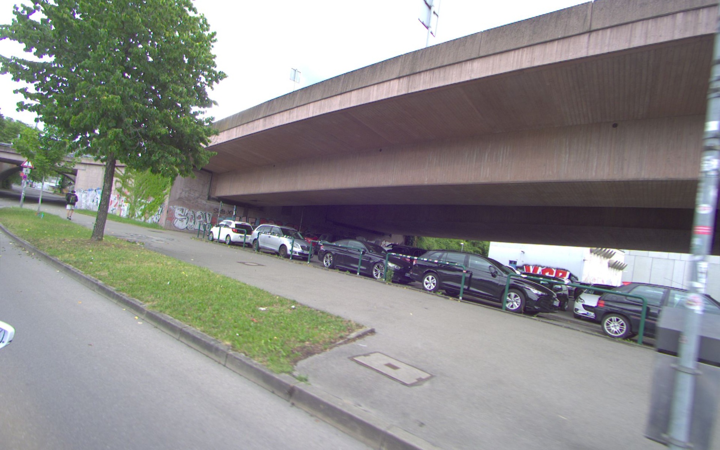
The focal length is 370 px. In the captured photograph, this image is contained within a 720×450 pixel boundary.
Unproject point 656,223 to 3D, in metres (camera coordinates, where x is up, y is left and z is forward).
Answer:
(0.62, -16.36, 20.51)

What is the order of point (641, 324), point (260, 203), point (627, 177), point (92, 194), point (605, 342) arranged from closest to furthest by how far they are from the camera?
point (605, 342) → point (641, 324) → point (627, 177) → point (260, 203) → point (92, 194)

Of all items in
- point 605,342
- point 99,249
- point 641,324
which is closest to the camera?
point 605,342

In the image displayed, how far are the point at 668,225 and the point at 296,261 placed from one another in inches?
789

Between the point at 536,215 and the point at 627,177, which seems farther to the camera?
the point at 536,215

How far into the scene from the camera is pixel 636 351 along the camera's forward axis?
23.1ft

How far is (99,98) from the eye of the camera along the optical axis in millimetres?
8902

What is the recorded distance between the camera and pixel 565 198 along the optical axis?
1546cm

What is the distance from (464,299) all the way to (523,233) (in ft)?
62.3

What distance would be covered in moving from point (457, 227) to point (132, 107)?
25.5 meters

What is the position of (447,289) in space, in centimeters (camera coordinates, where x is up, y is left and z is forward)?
(-168, -274, 1178)

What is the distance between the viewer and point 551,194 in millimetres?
15205

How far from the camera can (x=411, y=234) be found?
1704 inches

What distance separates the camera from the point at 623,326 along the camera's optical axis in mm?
8679

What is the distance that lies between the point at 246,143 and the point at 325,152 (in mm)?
5099

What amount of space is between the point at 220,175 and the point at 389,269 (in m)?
24.4

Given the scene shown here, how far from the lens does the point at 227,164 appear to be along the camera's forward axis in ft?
94.7

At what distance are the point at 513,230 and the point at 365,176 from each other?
14018 mm

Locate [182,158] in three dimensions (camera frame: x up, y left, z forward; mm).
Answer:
(2199, 5320, 10970)

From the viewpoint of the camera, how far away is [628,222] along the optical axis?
21.3m

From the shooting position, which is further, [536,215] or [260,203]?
[260,203]

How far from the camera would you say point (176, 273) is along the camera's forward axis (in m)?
8.12

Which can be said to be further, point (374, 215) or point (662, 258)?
point (662, 258)
